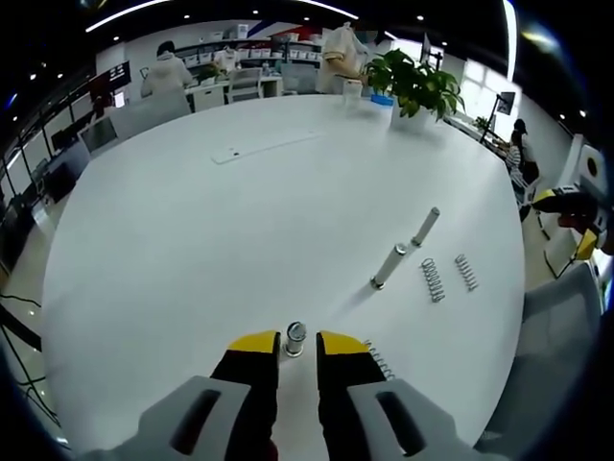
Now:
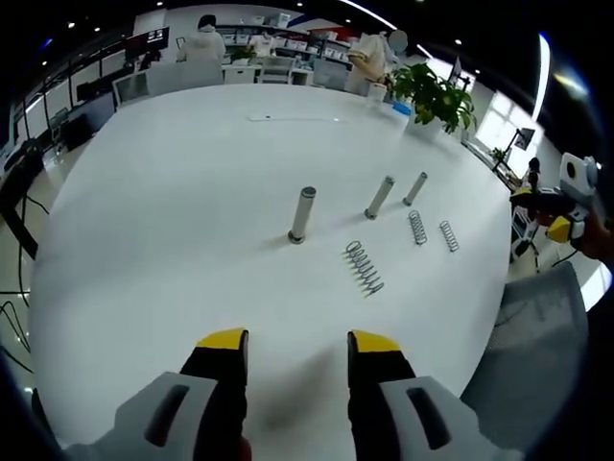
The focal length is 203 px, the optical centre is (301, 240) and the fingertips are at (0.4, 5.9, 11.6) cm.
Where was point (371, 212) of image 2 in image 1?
[379, 281]
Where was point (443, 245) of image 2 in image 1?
[461, 284]
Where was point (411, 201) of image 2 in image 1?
[421, 241]
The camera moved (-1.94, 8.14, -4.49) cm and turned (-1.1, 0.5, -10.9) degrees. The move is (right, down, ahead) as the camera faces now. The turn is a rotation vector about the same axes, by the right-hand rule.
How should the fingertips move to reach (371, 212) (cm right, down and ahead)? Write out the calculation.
In image 1: (379, 281)
Lens distortion: small
Without the rotation = (379, 281) rotated by (1.1, -0.5, 10.9) degrees = (368, 291)
Parallax in y = 291 - 212 = 79 px
Pixels from centre = 291 - 240 = 51 px
Depth = (focal length * move down - pixels from centre * move ahead) / parallax = (203 * 8.14 - 51 * (-4.49)) / 79 = (1652.42 - (-228.99)) / 79 = 1881.41 / 79 = 23.8 cm
Right of the camera ~ 8.7 cm
Down from the camera ~ -3.4 cm
From the fingertips = (right, down, depth) - fingertips = (8.7, -3.4, 23.8) - (0.4, 5.9, 11.6) = (8.3, -9.3, 12.2) cm
Between the fingers? no
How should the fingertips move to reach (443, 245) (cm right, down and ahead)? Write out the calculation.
In image 1: (461, 284)
Lens distortion: too large to triangulate
Depth by eye ~ 24.1 cm
Right of the camera ~ 20.6 cm
Down from the camera ~ 0.8 cm
From the fingertips = (right, down, depth) - fingertips = (20.6, 0.8, 24.1) - (0.4, 5.9, 11.6) = (20.2, -5.1, 12.5) cm
Between the fingers? no
